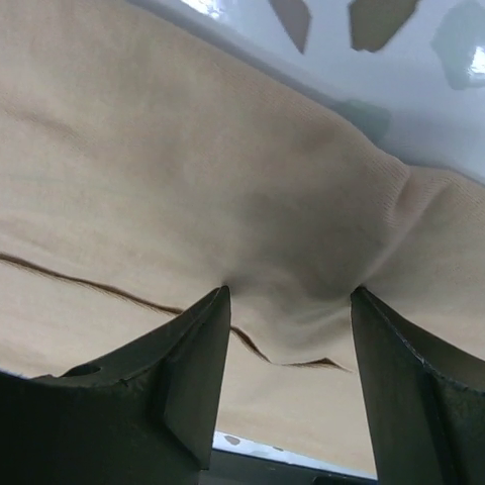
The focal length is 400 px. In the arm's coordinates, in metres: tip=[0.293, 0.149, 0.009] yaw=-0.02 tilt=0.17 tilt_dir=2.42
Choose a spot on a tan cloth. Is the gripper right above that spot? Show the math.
Tan cloth: at (138, 166)
Spot straight below the gripper: (290, 296)
Offset right in the image ~ -0.046 m
Offset up in the image ~ 0.053 m
Image right, in the arm's axes = (cos(yaw), sin(yaw)) = (cos(-0.02), sin(-0.02)) = (1.000, -0.020)
Image up, in the arm's axes = (-sin(yaw), cos(yaw)) = (0.020, 1.000)
Move = offset right * image right + offset up * image up = -0.046 * (1.000, -0.020) + 0.053 * (0.020, 1.000) = (-0.045, 0.054) m
Goal = tip + move = (0.293, 0.149) + (-0.045, 0.054) = (0.248, 0.203) m
Length of the move = sqrt((-0.045)**2 + 0.054**2) = 0.070 m
Lined up (within 0.02 m)? 0.070 >= 0.02, so no
